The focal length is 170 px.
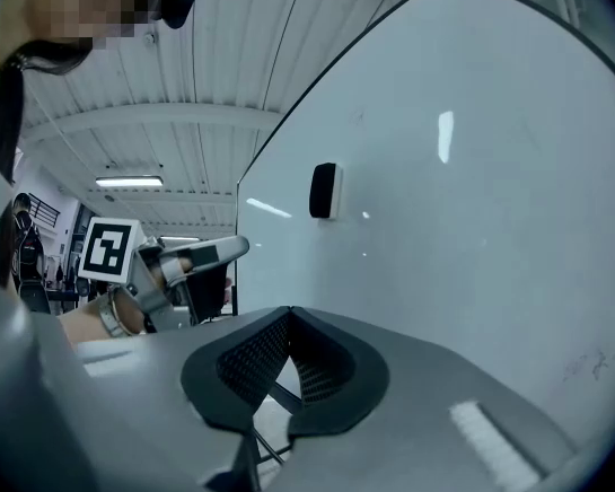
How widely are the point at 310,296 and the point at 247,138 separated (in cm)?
201.7

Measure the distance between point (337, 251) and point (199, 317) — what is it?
243 millimetres

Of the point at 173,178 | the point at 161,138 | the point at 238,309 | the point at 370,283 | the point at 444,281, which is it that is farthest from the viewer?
the point at 173,178

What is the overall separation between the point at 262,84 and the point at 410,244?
5.712ft

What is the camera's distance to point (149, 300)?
117 mm

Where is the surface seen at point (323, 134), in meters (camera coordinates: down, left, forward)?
(-0.249, -0.039, 0.337)

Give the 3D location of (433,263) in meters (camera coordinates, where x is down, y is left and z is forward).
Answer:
(0.024, -0.155, 0.186)

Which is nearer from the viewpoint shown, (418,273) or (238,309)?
(418,273)

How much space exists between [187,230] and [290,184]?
4.499m

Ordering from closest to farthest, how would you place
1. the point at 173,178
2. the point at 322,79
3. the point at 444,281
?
the point at 444,281 → the point at 322,79 → the point at 173,178

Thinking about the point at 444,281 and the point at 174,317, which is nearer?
the point at 174,317

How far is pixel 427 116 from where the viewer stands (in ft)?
0.575

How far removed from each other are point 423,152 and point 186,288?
0.358 metres

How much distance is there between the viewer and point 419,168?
0.195m

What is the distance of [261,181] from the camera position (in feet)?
1.902

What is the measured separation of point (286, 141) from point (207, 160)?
2095 mm

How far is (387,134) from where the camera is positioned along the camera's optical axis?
0.742 ft

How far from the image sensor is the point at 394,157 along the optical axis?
22.1 cm

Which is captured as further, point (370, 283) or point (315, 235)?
point (315, 235)

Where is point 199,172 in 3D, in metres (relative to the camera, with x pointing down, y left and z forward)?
(-1.075, 1.596, 2.089)

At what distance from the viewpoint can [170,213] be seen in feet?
9.877

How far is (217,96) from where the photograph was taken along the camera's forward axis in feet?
3.610

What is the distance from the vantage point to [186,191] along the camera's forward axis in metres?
2.488
